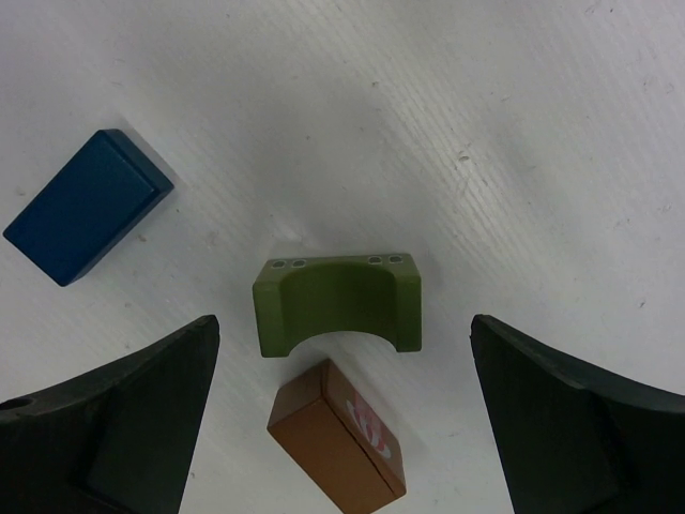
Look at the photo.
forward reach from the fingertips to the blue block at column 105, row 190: 0.04 meters
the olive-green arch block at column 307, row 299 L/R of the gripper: left
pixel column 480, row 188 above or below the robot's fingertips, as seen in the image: above
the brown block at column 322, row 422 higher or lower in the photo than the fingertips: lower
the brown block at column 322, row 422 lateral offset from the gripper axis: left: 0.01 meters
